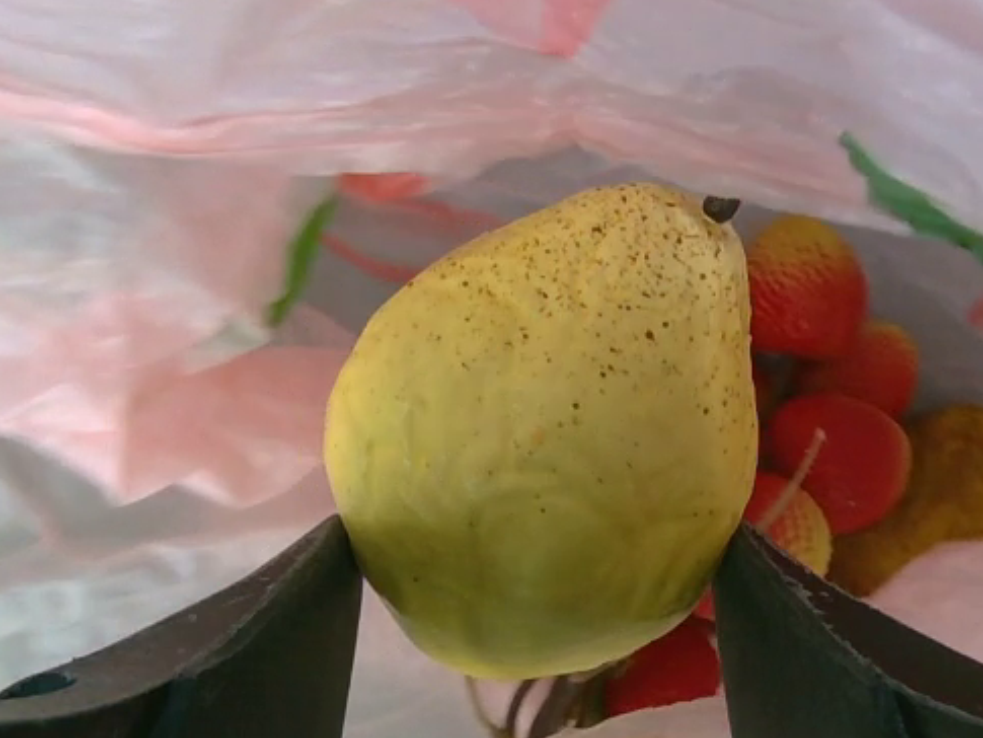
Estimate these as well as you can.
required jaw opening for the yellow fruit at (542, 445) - 7.0 cm
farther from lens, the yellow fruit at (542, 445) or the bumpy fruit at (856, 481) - the bumpy fruit
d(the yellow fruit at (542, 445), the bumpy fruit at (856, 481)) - 11.0 cm
